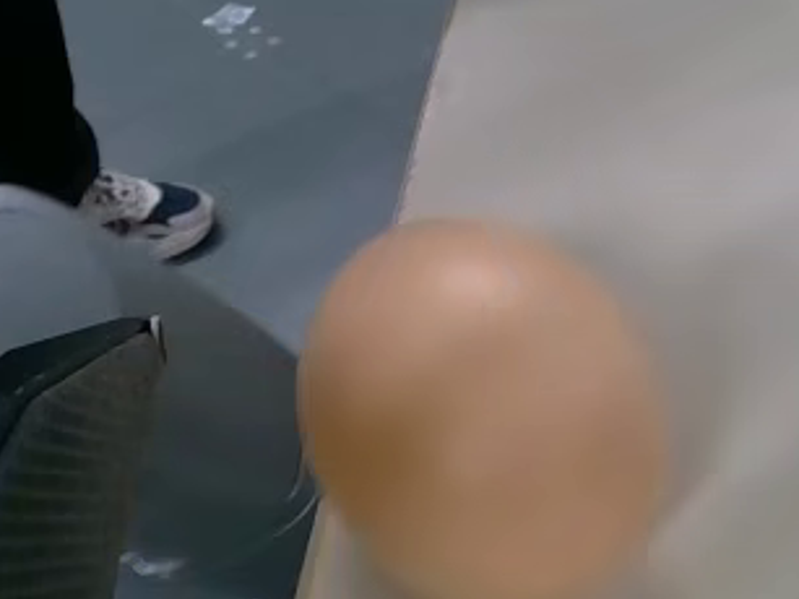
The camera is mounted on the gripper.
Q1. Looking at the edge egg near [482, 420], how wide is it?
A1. I'd say 0.044 m.

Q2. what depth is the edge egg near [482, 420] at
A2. The depth is 0.119 m.

